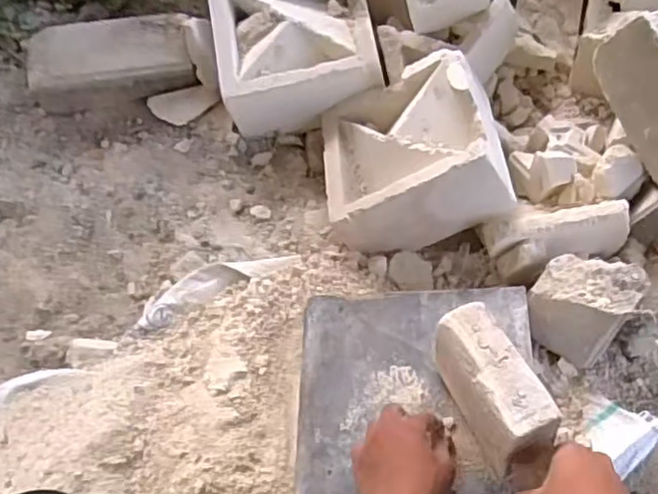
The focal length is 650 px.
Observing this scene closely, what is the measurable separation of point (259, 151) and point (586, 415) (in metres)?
0.545

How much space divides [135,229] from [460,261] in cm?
40.8

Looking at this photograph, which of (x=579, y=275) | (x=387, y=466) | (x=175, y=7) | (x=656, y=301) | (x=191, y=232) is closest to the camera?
(x=387, y=466)

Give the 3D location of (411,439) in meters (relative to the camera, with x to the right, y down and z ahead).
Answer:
(0.071, 0.167, 0.548)

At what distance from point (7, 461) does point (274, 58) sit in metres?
0.563

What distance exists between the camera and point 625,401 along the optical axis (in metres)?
0.698

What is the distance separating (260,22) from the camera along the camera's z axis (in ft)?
3.013

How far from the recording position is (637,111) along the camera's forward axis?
2.500 feet

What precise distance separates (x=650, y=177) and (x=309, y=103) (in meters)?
0.439

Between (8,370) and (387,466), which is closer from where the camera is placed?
(387,466)

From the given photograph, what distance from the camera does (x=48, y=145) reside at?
96.5 cm

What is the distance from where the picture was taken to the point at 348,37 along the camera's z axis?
2.877 feet

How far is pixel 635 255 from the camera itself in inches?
30.77

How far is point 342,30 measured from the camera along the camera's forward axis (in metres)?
0.893

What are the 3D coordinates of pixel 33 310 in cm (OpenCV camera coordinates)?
(-34.4, 8.0, 84.0)

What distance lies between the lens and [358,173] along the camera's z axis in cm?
84.3

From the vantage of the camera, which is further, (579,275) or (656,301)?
(656,301)

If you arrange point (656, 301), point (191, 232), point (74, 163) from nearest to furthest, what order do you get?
point (656, 301) < point (191, 232) < point (74, 163)

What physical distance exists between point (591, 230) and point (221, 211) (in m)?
0.460

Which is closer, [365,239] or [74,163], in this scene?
[365,239]

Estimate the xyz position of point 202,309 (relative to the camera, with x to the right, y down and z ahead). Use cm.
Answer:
(-14.0, 7.3, 77.5)

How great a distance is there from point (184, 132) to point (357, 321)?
399 millimetres

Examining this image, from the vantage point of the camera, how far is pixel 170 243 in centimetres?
85.1
